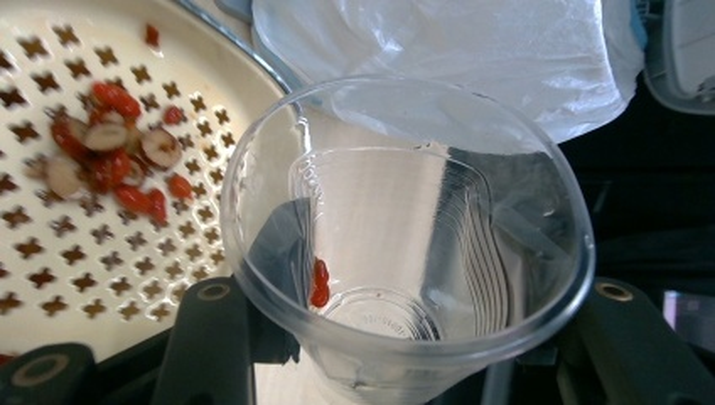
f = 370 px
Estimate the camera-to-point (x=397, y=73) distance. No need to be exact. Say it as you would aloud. twenty-two centimetres
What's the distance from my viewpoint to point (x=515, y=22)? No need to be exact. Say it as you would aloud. seventeen centimetres
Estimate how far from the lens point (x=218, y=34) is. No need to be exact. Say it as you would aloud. fifteen centimetres
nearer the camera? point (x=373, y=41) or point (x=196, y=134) point (x=196, y=134)
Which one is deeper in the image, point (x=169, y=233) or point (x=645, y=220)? point (x=645, y=220)
